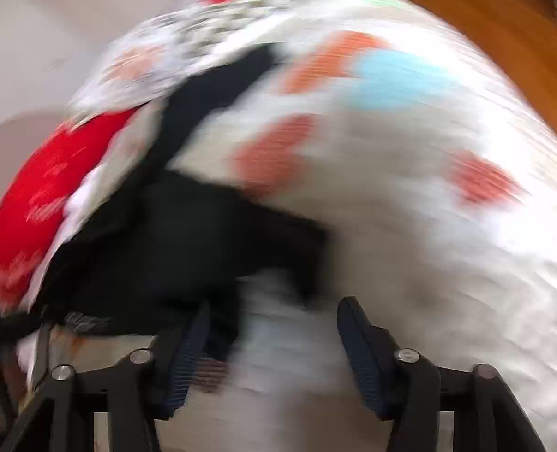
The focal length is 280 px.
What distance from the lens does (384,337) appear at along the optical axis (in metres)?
0.084

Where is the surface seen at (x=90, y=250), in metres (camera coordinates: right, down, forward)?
(-0.264, 0.035, 0.336)

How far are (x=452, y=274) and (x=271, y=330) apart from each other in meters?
0.109

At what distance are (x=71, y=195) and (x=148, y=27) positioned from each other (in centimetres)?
60.9

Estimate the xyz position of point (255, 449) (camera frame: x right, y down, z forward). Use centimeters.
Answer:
(-1.2, 13.1, 12.9)

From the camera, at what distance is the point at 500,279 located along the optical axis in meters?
0.108

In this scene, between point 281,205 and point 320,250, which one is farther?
point 281,205

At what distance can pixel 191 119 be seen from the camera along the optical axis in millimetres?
382

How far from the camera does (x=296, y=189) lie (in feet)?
0.691

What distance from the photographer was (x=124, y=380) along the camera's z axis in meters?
0.062

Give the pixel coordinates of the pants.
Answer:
[180, 243]

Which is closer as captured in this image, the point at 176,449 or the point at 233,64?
the point at 176,449

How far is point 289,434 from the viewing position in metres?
0.126

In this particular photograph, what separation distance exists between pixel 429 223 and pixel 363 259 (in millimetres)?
43

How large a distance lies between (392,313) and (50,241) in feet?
3.461

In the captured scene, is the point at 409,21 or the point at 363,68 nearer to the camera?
the point at 363,68

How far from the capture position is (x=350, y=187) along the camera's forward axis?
185mm

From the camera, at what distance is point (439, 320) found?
4.66 inches
